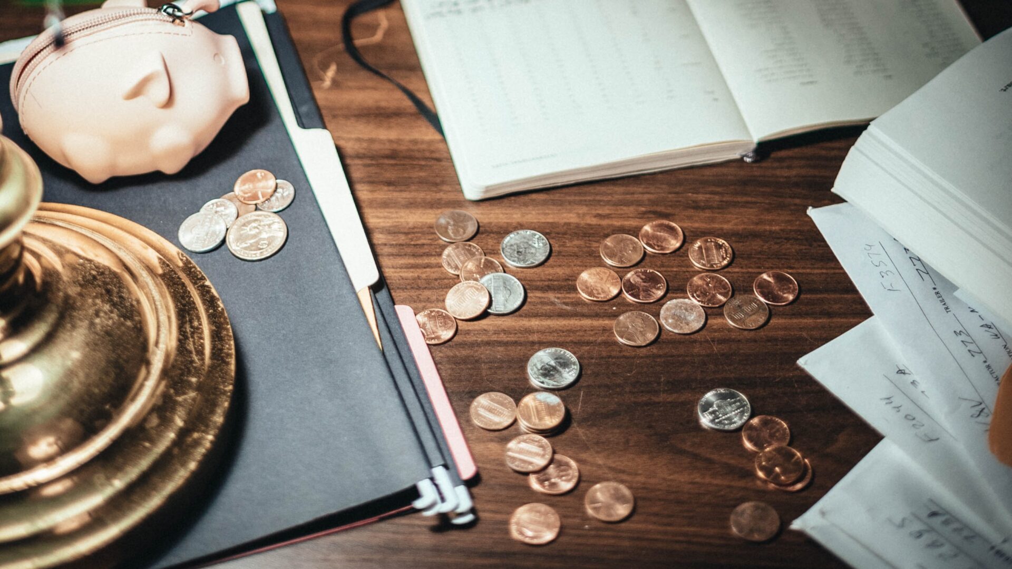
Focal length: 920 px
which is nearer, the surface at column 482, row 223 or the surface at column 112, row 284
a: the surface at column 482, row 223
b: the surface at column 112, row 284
b

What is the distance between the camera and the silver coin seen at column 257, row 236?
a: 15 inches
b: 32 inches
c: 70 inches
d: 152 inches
a

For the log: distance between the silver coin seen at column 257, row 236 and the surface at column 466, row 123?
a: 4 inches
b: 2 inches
a

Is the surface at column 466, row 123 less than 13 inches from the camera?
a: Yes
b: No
b

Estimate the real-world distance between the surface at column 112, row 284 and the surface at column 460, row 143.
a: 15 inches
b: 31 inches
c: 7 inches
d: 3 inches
c

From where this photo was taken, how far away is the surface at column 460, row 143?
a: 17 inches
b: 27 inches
a

